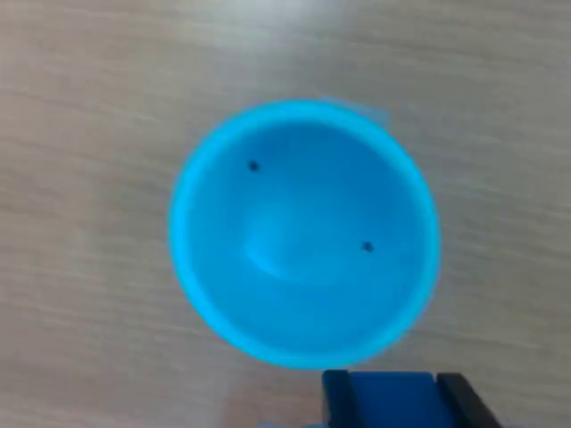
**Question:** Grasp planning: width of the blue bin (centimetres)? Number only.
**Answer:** 10.0

